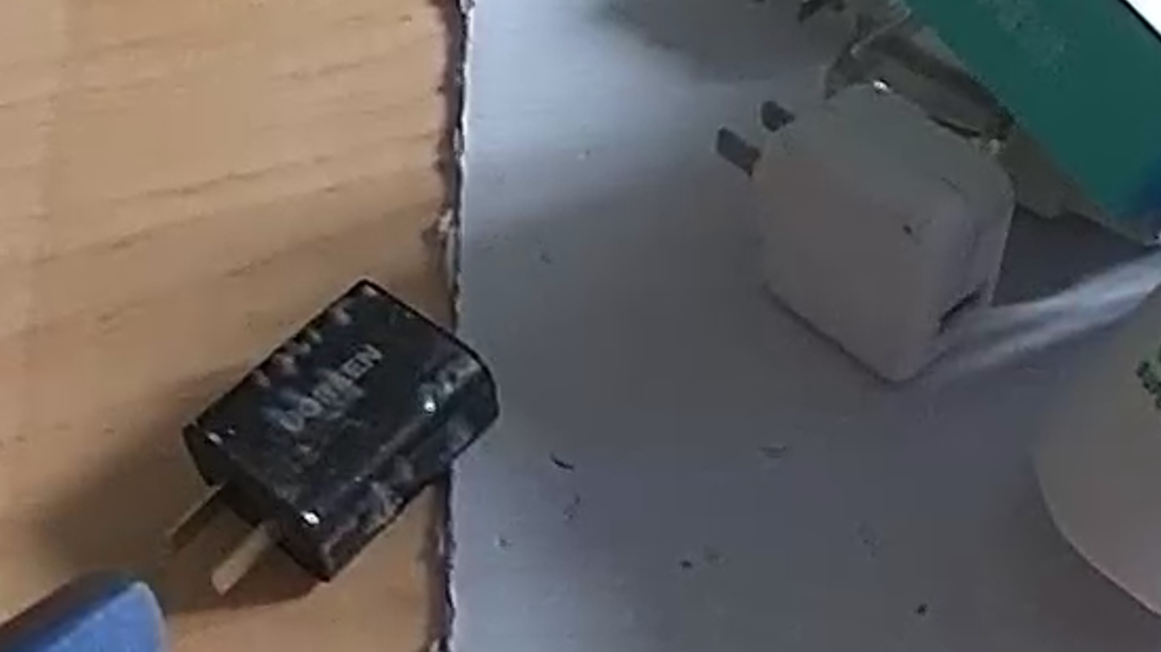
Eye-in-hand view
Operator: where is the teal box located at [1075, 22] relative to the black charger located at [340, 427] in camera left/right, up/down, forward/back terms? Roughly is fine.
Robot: 0.13 m to the right, 0.07 m up, 0.00 m forward.
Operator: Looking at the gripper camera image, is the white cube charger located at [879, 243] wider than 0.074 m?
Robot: No.
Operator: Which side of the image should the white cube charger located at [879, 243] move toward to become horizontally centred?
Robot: Left.
